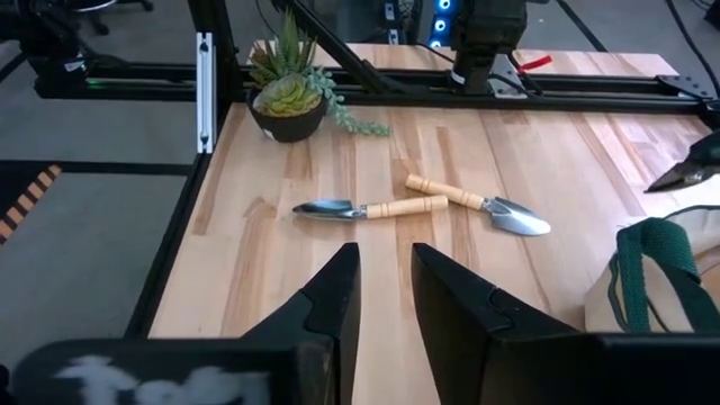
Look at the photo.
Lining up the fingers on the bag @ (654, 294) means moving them 0.182 metres to the right and 0.085 metres down.
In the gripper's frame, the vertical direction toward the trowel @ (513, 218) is down.
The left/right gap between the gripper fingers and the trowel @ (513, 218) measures 0.165 metres to the right.
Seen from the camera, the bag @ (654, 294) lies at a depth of 0.236 metres.
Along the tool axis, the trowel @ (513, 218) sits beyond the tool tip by 0.286 metres.
